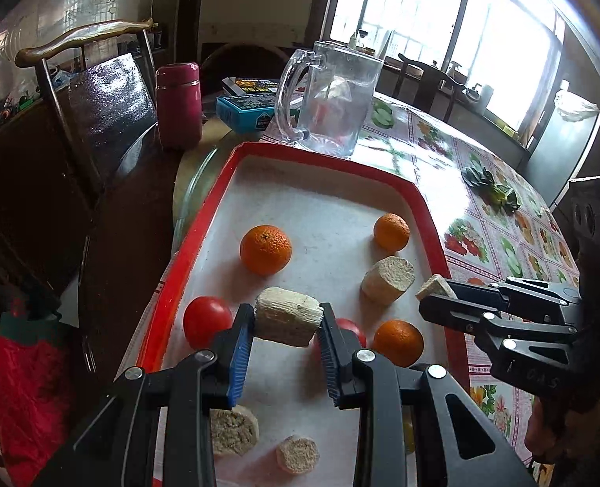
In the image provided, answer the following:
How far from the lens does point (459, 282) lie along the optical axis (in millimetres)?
144

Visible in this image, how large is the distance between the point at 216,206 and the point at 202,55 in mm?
1801

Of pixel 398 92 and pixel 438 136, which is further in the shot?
pixel 398 92

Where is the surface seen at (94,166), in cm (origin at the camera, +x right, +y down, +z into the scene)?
(-44.3, -17.3, 36.4)

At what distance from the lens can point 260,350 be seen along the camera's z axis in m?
0.140

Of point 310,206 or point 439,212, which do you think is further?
point 439,212

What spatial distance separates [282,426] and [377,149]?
1.245ft

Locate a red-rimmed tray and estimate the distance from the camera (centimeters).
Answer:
(202, 242), 16.9 centimeters

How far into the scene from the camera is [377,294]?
16.9cm

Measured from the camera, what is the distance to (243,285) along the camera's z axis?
166mm

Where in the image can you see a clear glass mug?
(335, 101)

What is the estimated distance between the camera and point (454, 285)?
14.5 cm

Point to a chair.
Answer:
(96, 109)

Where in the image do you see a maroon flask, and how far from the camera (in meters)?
(178, 105), 0.266 meters

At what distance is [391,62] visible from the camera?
1179mm

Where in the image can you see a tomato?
(207, 322)

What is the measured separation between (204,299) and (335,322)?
74 mm

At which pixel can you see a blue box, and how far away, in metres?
(245,110), 0.294 metres

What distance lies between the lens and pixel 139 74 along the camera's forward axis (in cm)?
41.8

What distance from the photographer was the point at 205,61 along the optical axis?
1.269 meters

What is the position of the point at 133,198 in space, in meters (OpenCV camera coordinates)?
(-0.203, -0.057, 0.242)

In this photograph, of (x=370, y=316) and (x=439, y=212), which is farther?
(x=439, y=212)

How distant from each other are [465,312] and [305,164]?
21.1 cm
